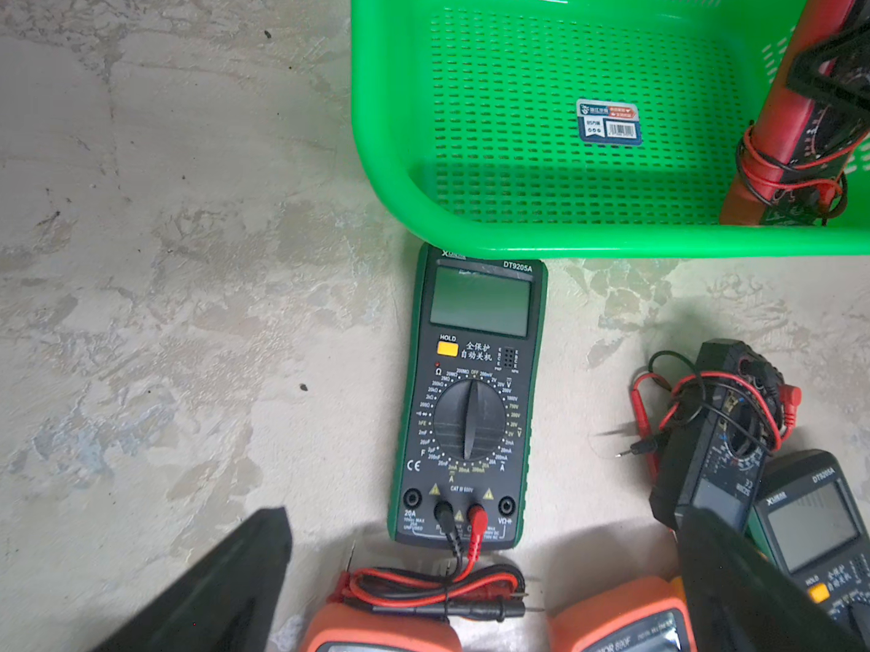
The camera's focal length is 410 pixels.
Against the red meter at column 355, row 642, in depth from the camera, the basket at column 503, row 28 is farther.
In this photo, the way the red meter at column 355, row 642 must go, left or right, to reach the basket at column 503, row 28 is right.
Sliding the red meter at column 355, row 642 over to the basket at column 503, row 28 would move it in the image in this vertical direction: up.
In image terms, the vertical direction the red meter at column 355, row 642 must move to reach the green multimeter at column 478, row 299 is up.
